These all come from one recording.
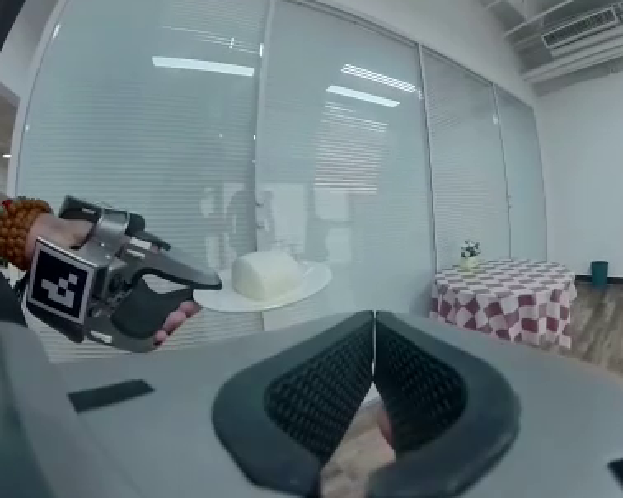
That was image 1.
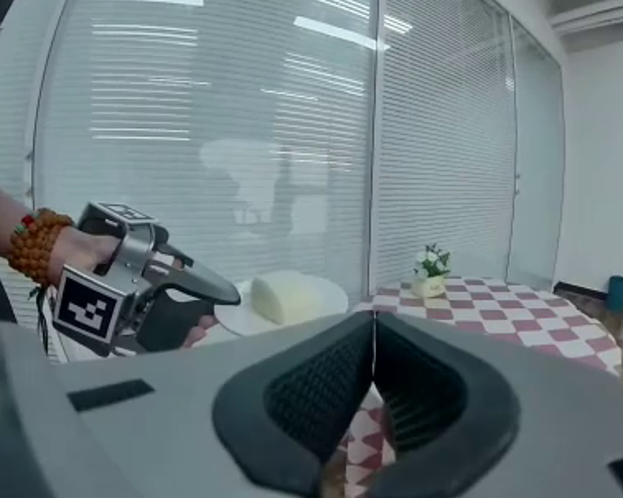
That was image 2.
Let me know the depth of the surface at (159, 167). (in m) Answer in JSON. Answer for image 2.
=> {"value_m": 0.67}
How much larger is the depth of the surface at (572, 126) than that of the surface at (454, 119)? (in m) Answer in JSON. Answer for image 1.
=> {"value_m": 0.25}
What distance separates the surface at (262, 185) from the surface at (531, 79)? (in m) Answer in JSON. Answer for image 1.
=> {"value_m": 3.61}
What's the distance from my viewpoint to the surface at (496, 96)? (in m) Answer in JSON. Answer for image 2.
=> {"value_m": 0.99}
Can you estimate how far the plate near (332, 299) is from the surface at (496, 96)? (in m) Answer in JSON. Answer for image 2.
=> {"value_m": 1.54}
